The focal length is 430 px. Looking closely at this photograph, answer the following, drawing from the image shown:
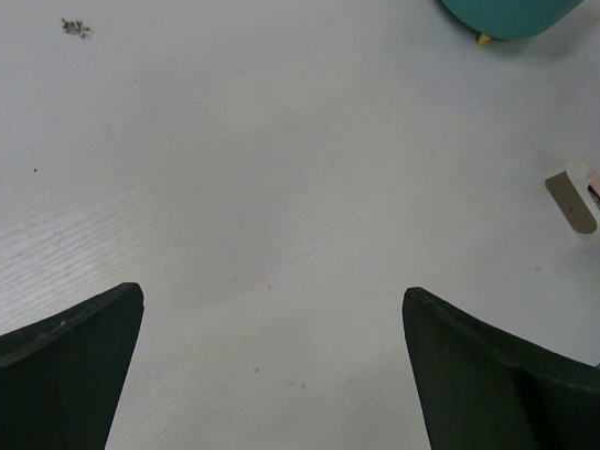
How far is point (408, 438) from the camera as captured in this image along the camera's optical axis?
12.03 inches

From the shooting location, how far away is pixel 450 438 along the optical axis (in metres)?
0.105

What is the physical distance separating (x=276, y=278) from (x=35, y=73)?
0.754 ft

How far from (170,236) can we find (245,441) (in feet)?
0.488

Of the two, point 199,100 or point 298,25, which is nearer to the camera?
point 199,100

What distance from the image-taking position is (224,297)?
300 mm

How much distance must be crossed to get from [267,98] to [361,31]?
11.4cm

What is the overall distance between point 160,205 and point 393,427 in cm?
23.1

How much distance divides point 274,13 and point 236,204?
174 mm

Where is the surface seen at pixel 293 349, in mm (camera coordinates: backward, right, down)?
(-302, -4, 88)

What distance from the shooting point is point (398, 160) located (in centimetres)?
36.3

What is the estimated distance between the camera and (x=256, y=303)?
0.998 feet

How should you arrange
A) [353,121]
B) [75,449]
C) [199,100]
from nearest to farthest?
[75,449] → [199,100] → [353,121]

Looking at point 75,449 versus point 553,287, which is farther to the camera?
point 553,287

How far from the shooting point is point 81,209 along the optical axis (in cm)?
29.2

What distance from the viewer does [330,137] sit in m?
0.354

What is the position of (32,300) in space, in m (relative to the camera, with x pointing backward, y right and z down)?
(-0.269, -0.173, 0.049)

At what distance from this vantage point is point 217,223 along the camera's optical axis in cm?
31.3

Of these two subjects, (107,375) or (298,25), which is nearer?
(107,375)

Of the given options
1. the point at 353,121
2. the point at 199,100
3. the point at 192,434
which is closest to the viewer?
the point at 192,434

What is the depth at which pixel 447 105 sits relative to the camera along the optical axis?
0.390 meters

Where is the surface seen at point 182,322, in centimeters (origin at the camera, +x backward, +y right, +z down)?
(-28.9, -8.0, 6.7)

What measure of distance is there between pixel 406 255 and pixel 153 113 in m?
0.222
